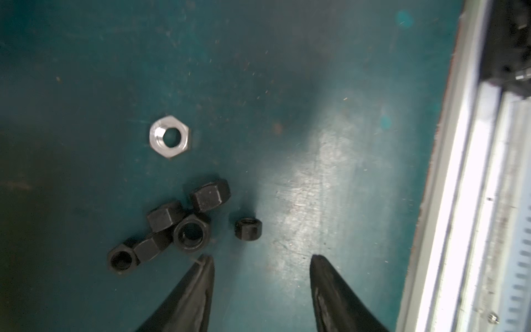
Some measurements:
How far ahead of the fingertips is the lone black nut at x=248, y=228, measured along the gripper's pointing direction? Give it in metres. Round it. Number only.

0.03

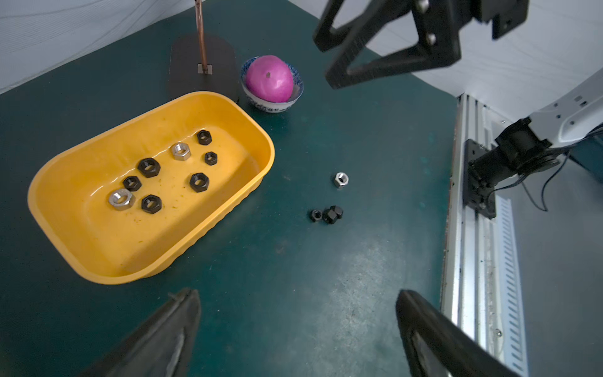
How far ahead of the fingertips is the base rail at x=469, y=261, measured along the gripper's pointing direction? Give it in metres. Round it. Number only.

0.21

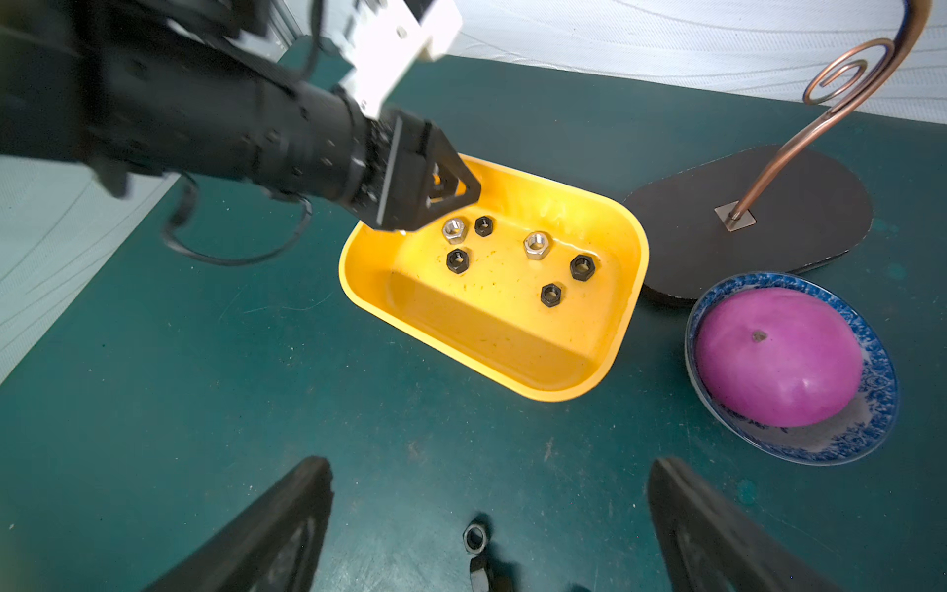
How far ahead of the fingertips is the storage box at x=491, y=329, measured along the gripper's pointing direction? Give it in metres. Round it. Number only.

0.20

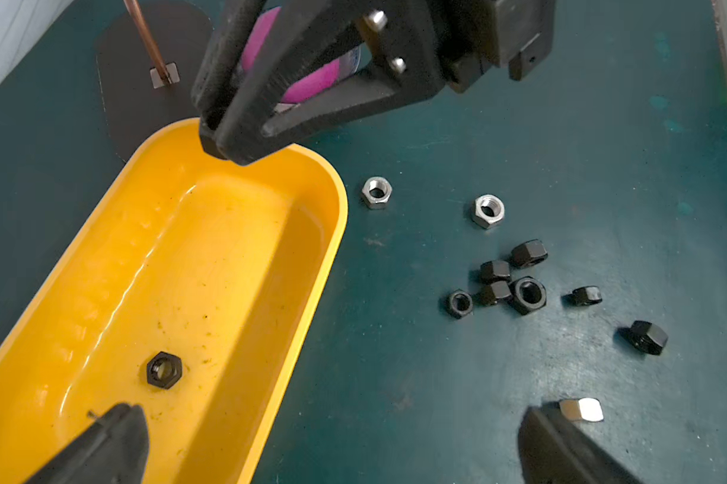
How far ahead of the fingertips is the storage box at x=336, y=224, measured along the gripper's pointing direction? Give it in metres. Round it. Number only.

0.18

